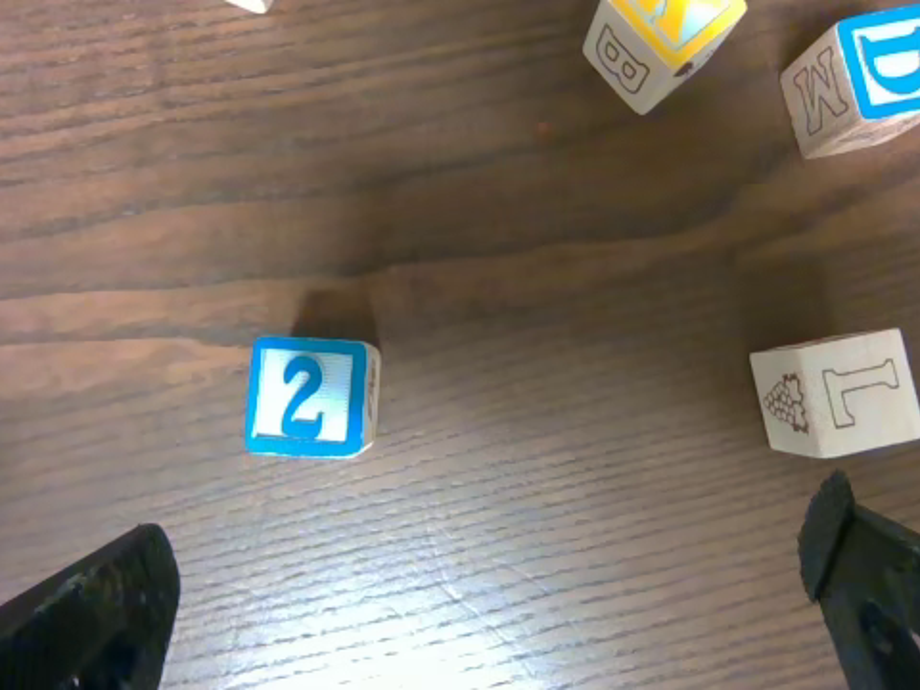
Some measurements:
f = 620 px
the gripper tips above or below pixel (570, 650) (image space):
above
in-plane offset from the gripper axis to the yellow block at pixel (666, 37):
52 millimeters to the right / 77 millimeters up
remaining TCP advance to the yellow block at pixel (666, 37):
120 millimeters
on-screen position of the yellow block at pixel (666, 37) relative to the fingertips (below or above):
above
